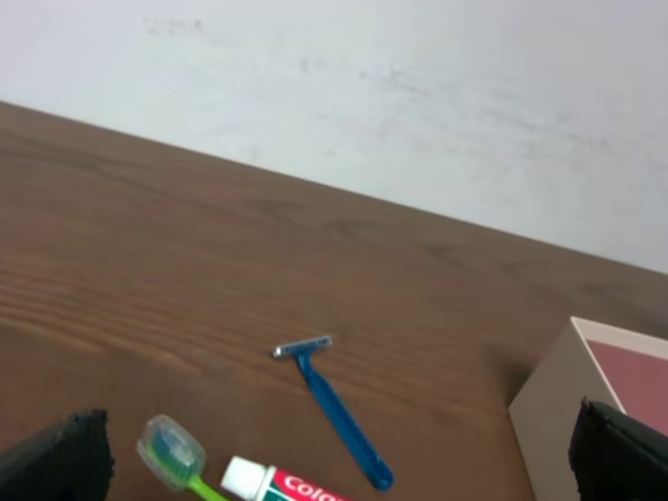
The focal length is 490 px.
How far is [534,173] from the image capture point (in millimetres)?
604

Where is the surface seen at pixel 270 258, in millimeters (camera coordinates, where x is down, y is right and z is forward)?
(8, -59, 447)

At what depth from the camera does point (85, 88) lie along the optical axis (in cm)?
55.9

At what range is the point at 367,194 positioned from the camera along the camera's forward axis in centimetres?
62.2

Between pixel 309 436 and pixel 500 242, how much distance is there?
0.411 metres

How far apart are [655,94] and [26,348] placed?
2.158ft

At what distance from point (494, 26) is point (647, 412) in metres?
0.399

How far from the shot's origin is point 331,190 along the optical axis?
0.610 metres

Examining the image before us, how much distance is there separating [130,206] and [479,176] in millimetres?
406

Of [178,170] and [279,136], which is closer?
[178,170]

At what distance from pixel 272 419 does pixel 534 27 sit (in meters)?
0.479

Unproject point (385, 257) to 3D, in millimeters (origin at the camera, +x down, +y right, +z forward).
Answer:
(7, 53, 504)

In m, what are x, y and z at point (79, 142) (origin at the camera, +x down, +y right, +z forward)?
(-0.120, -0.283, 0.535)

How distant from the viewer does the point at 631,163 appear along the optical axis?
23.45 inches

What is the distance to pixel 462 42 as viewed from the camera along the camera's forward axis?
1.728 feet

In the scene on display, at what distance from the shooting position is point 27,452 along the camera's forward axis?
75 mm

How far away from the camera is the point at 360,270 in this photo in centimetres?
47.1

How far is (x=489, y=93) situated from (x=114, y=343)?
1.532 feet

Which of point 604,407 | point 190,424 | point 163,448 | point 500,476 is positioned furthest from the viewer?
point 500,476

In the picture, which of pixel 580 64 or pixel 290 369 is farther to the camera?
pixel 580 64

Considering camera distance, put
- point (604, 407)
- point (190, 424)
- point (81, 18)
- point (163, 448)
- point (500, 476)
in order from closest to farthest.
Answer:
point (604, 407) → point (163, 448) → point (190, 424) → point (500, 476) → point (81, 18)

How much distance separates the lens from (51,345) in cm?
30.0
